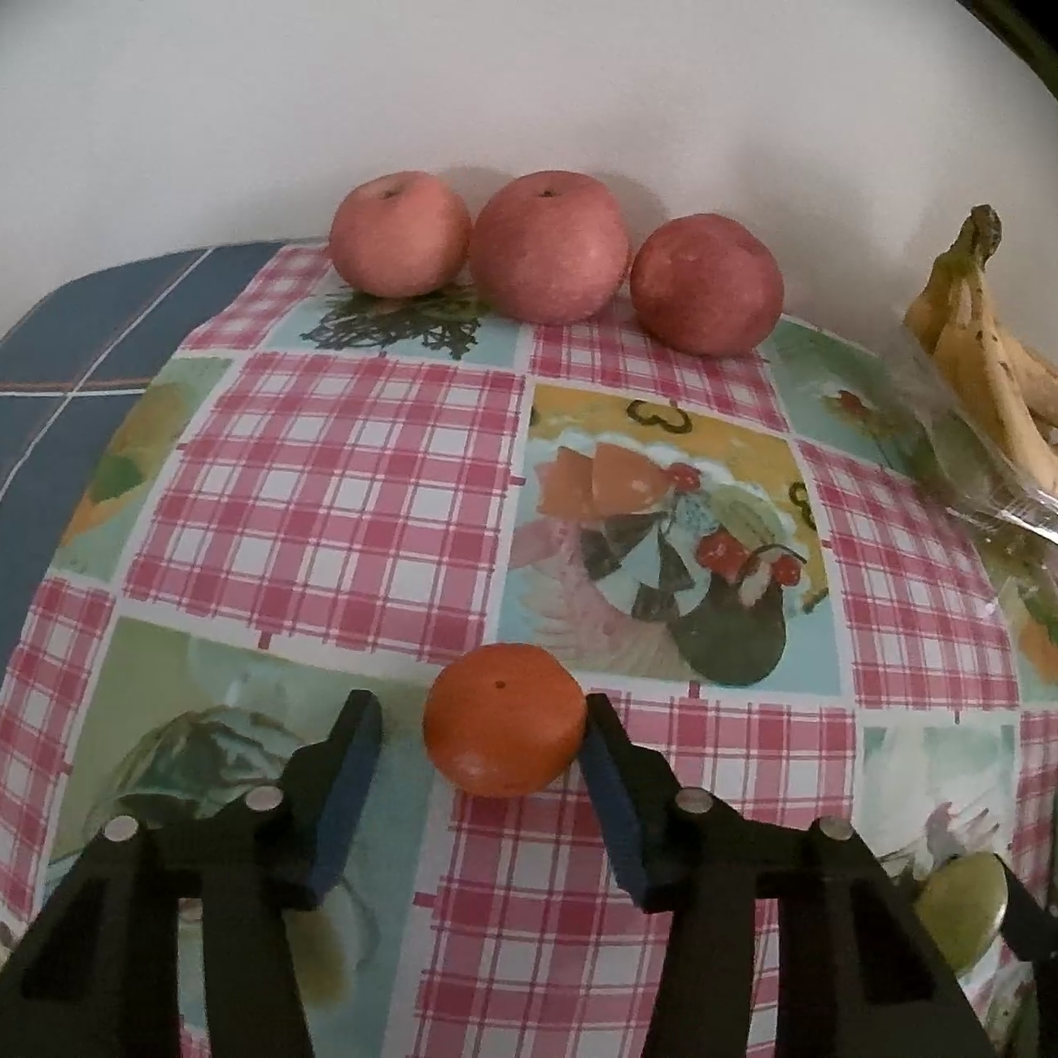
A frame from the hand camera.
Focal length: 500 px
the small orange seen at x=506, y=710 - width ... 1.4 inches
